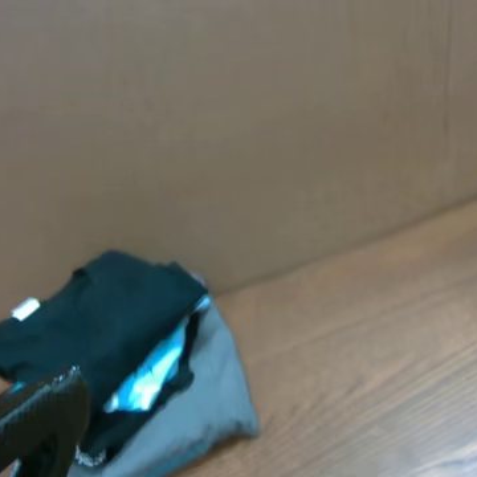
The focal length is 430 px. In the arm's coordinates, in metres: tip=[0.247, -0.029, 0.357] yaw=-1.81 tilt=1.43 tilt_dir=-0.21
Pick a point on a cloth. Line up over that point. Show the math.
Cloth: at (94, 330)
Where the gripper would land: below the image
Gap right in the image ≈ -0.267 m
Gap up in the image ≈ 0.264 m
Image right, in the arm's axes = (cos(yaw), sin(yaw)) = (cos(-1.81), sin(-1.81)) = (-0.237, -0.972)
Image up, in the arm's axes = (-sin(yaw), cos(yaw)) = (0.972, -0.237)
Move = gap right × image right + gap up × image up = -0.267 × (-0.237, -0.972) + 0.264 × (0.972, -0.237) = (0.320, 0.197) m
New position = tip + move = (0.247, -0.029) + (0.320, 0.197) = (0.567, 0.168) m
Length of the move = √(0.320² + 0.197²) = 0.376 m
Lined up before moving (within 0.02 m)? 0.376 ≥ 0.02, so no
